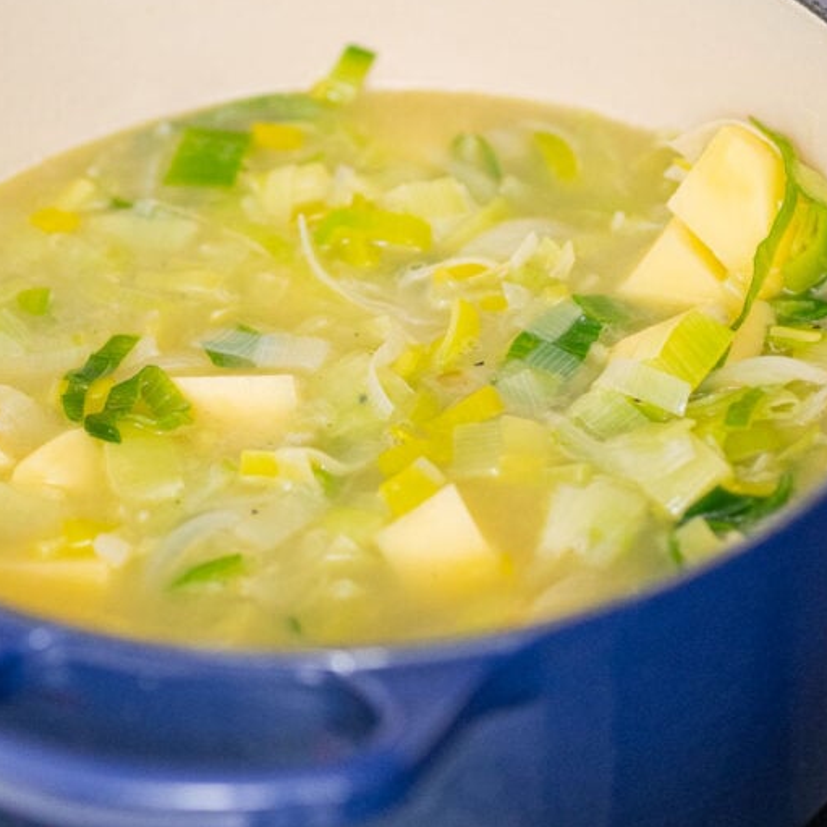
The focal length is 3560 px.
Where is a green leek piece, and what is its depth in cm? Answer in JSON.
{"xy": [777, 224], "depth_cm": 76.9}
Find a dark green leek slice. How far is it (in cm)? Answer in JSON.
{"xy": [738, 505], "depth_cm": 70.4}
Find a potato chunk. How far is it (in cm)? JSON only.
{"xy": [732, 195], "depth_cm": 78.0}
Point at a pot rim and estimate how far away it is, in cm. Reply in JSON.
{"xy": [379, 651], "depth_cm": 59.3}
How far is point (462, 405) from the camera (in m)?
0.742
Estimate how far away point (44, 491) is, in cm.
73.1
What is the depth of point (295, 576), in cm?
70.5
